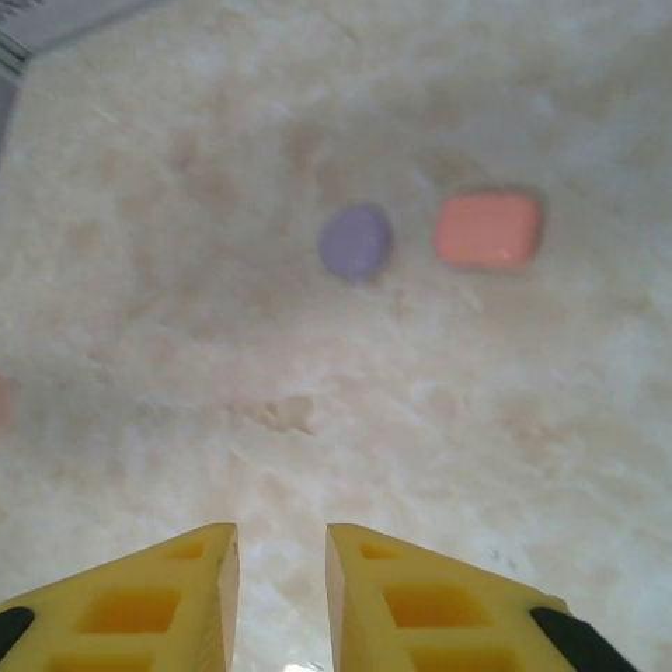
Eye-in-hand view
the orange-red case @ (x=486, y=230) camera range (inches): 12.7
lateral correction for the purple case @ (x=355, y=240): right
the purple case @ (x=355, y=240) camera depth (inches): 14.6
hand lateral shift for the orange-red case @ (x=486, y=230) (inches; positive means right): 4.8
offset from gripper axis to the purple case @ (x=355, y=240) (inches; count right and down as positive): [2.0, 1.1]
